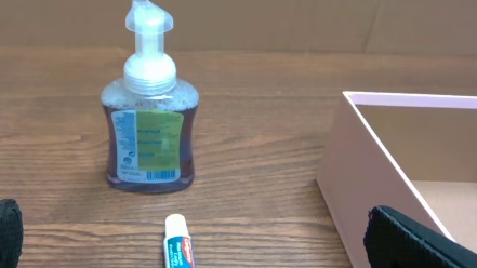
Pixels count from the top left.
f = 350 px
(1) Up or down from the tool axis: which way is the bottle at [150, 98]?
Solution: Move the gripper down.
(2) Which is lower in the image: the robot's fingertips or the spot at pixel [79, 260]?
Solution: In the image, the spot at pixel [79, 260] appears lower than the robot's fingertips.
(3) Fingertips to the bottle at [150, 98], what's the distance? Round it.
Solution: I'd put it at 19 centimetres.
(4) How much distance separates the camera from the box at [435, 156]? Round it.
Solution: It's 35 centimetres away.
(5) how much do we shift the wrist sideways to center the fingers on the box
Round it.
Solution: Maybe 24 centimetres right.
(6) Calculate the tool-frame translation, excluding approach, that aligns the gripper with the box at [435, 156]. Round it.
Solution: It's 24 centimetres right and 14 centimetres down in the gripper's frame.
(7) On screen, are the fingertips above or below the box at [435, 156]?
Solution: The fingertips appear below the box at [435, 156] in the 2D image.
